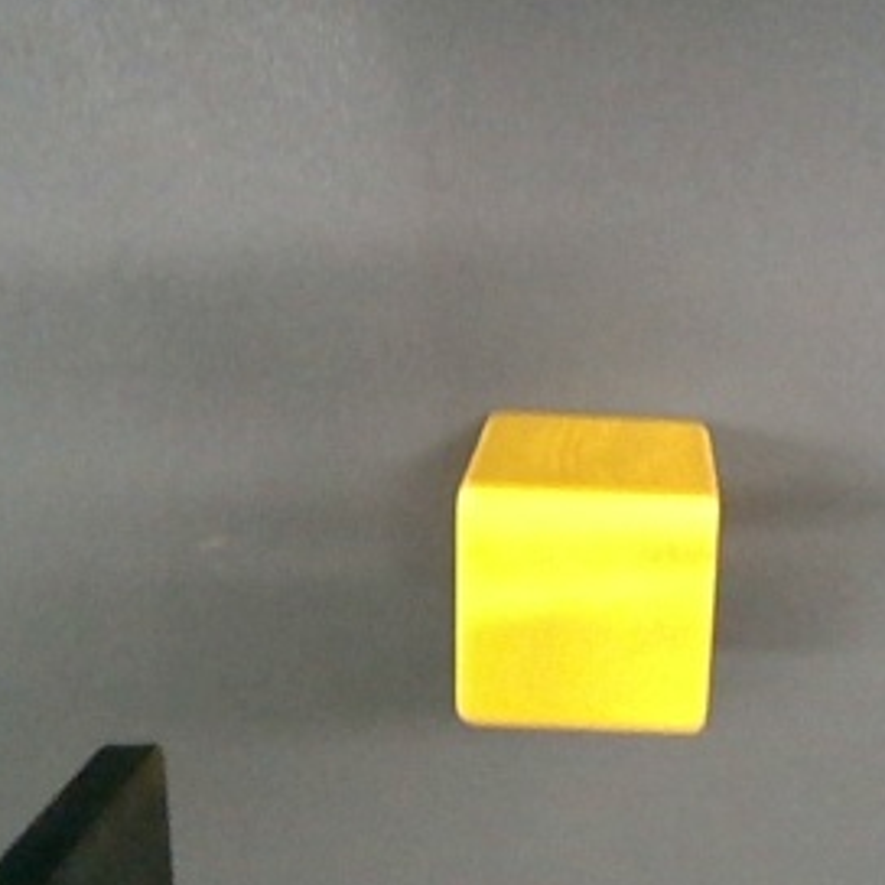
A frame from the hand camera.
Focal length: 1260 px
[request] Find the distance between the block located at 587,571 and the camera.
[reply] about 23.5 cm
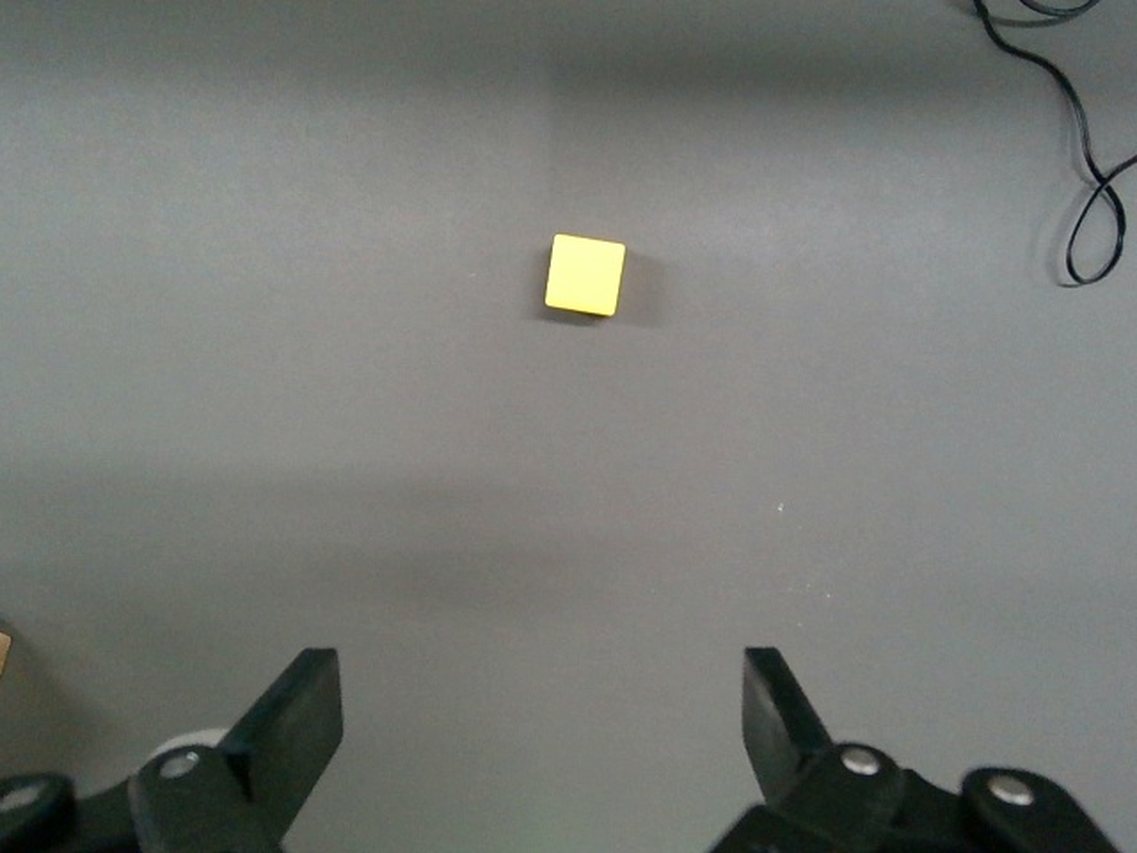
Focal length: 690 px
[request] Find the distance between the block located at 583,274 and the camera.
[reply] about 48.2 cm
